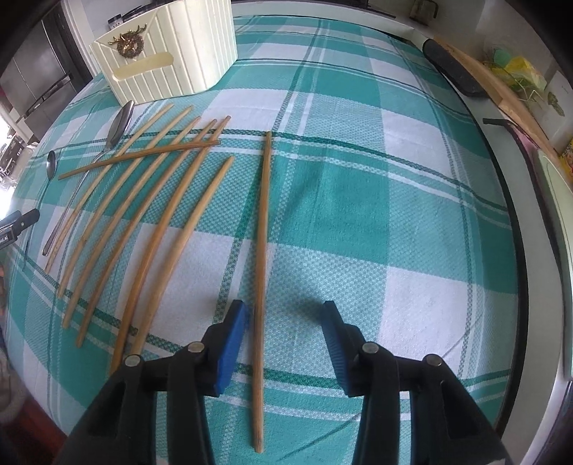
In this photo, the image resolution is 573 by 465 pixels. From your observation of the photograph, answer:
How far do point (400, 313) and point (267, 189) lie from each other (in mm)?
123

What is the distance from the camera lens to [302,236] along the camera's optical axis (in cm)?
14.0

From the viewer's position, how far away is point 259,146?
0.166m

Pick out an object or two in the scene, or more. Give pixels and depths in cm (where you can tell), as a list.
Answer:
- single chopstick (263, 232): 14.0 cm
- cream utensil holder (168, 53)

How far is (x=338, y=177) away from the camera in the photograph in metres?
0.154

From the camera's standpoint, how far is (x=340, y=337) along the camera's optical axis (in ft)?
0.273

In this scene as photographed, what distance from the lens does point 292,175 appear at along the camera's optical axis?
15.6cm

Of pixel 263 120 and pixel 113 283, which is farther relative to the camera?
pixel 263 120

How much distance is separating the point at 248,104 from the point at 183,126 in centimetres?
6.9

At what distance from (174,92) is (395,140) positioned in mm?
250

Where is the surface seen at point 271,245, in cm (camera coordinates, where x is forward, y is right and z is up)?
(13.8, -0.7, 0.1)

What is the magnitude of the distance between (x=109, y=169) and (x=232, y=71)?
19.4 centimetres

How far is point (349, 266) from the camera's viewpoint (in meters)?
0.133

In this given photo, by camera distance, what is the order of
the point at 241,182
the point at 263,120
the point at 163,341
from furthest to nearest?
the point at 263,120
the point at 241,182
the point at 163,341

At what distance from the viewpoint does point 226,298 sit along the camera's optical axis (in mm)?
128

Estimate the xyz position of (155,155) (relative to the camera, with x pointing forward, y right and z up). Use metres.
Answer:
(0.166, -0.117, 0.085)

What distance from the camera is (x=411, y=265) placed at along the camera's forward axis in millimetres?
132

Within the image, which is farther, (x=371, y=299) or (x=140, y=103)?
(x=140, y=103)
